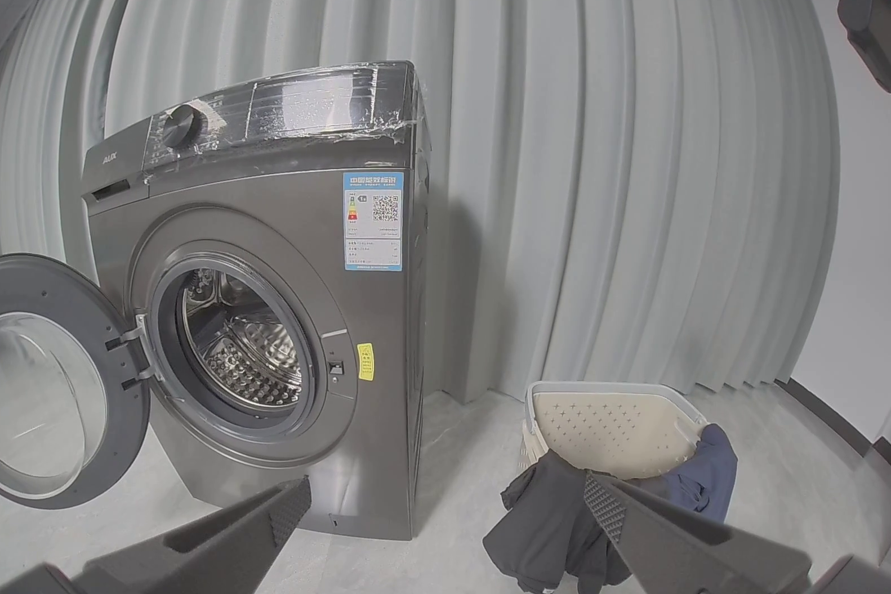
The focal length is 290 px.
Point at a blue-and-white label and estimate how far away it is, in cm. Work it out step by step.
Location: (372, 198)
Endpoints: (371, 270), (373, 171)
Apparent size = sqrt((373 - 371)**2 + (270 - 171)**2) = 99 px
Physical size ~ 11.2 cm
Distance from the camera = focal length * physical size / apparent size = 290 * 11.2 / 99 = 32.8 cm
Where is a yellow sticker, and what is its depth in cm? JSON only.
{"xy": [365, 351], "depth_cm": 37.7}
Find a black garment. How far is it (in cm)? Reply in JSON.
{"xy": [549, 531], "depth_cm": 37.5}
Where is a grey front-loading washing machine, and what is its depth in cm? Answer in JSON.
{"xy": [252, 318], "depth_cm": 69.8}
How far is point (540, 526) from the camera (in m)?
0.386
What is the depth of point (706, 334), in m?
1.008
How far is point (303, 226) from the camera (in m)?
0.314
